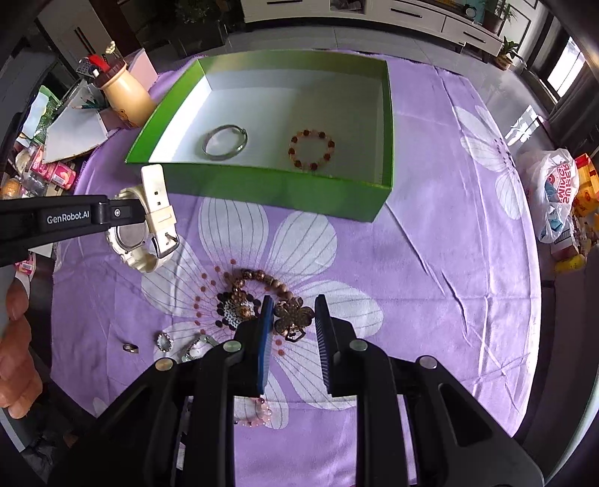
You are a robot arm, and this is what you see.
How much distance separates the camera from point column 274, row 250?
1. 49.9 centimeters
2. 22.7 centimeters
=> 2
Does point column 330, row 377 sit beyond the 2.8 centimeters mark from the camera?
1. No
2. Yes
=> 2
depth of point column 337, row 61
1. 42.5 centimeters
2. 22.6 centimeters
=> 2
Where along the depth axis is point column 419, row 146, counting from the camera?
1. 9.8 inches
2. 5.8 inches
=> 1
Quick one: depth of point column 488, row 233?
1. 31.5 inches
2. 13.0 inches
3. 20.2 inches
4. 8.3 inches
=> 4
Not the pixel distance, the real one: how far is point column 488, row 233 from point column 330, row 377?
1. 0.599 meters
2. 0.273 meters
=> 2
